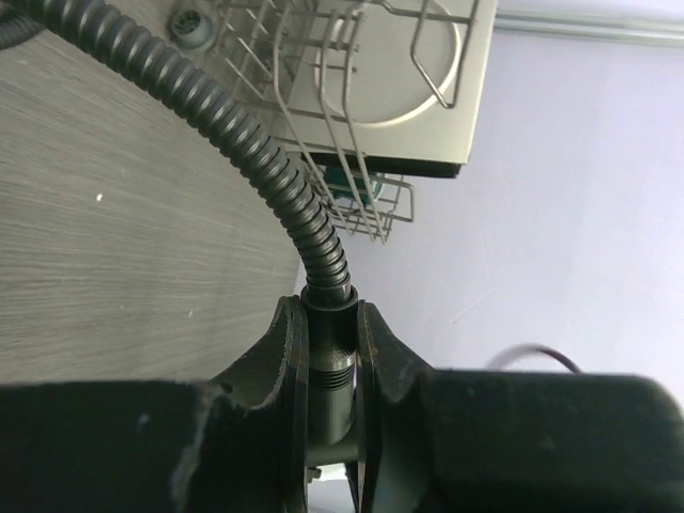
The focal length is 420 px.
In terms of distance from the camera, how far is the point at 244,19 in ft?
1.301

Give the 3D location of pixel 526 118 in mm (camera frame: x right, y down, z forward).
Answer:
(344, -264, 781)

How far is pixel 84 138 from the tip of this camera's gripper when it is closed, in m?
0.235

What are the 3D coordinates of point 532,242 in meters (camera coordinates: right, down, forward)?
(0.348, -0.031, 0.766)

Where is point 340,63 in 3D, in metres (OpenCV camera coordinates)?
(-0.003, -0.216, 0.463)

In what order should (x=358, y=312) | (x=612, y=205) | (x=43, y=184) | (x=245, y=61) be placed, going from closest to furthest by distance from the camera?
(x=358, y=312), (x=43, y=184), (x=245, y=61), (x=612, y=205)

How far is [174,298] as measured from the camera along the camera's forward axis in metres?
0.418

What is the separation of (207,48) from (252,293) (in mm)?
352

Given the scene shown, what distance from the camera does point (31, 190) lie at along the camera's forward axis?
0.817ft

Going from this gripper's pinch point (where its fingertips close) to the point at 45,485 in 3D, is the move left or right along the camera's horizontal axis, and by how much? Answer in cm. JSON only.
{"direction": "left", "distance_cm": 1.7}

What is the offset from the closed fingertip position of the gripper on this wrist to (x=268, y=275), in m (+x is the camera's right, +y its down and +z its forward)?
(-0.113, 0.008, 0.510)

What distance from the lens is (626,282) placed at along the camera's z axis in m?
0.733

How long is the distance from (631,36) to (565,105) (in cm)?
16.0

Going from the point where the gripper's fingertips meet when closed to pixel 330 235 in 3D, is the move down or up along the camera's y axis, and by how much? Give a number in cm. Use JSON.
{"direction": "up", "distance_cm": 2.5}

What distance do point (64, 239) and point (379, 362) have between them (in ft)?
0.898

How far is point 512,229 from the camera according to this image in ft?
2.536

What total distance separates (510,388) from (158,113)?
37.3cm

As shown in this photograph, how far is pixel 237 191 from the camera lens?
50.1 centimetres

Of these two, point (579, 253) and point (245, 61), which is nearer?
point (245, 61)

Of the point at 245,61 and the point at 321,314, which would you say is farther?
the point at 245,61

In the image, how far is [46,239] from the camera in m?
0.265

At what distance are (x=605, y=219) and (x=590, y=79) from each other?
0.261 metres

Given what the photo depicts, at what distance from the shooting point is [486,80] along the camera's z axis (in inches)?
31.49

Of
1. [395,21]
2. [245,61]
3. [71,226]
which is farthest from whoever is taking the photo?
[395,21]

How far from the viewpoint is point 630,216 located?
2.423 ft

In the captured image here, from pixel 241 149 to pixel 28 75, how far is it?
0.688 ft
